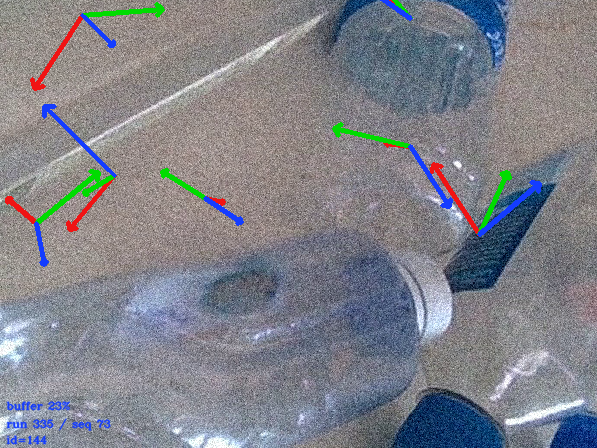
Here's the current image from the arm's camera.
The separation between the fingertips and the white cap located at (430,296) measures 129mm.
